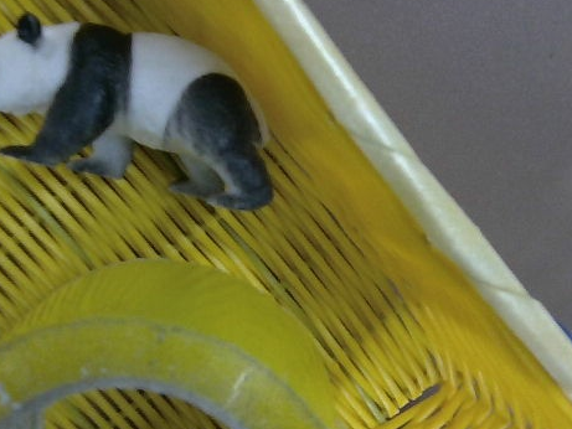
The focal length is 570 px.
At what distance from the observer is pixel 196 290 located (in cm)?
13.8

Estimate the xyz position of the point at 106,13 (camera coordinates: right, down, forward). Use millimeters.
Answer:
(-72, -81, 223)

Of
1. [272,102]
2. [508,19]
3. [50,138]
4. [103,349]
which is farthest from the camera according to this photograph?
[508,19]

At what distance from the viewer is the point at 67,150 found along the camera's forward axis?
203 millimetres

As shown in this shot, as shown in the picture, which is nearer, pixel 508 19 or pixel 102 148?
pixel 102 148

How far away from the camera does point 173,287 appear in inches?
5.52

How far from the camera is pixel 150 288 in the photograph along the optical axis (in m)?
0.141

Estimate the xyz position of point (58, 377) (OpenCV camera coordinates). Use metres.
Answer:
(-0.051, 0.037, 0.129)

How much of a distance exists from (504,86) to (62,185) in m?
0.201

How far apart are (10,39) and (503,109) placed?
210 millimetres

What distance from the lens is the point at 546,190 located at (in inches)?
10.63

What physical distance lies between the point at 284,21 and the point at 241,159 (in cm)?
6.0

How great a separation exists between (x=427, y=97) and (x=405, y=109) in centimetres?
1.2

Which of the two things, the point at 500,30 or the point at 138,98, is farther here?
the point at 500,30

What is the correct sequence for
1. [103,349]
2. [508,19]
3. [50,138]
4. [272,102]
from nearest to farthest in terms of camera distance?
1. [103,349]
2. [50,138]
3. [272,102]
4. [508,19]

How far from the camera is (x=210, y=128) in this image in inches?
7.84

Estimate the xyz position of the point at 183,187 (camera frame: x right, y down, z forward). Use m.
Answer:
(-0.043, -0.011, 0.236)

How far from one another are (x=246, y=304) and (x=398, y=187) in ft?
0.208

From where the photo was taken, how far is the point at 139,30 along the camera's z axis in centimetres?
22.4

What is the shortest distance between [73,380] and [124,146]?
0.386 ft

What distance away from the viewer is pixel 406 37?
0.263 meters

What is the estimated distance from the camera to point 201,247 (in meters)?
0.250

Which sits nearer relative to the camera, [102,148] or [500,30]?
[102,148]
